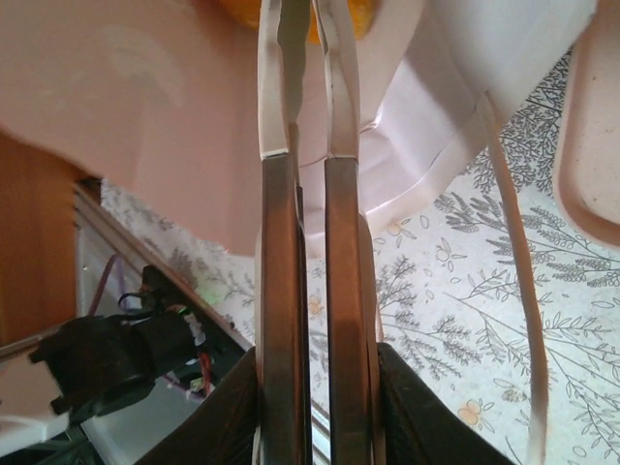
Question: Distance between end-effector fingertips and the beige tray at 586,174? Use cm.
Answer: 17

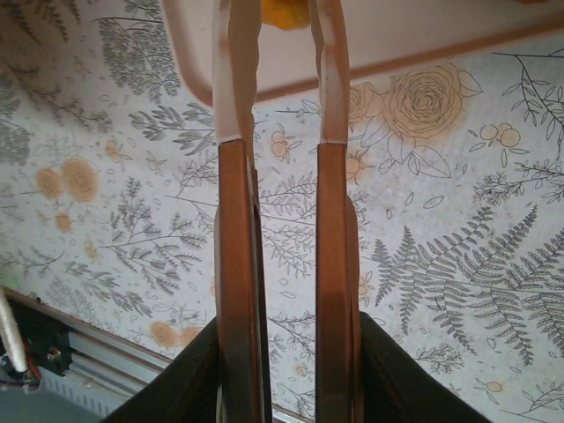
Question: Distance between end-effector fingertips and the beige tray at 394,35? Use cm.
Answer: 16

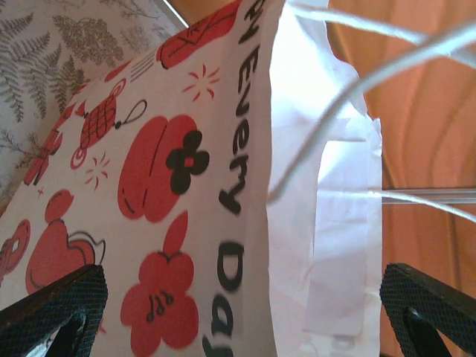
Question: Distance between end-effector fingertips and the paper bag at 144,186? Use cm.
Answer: 7

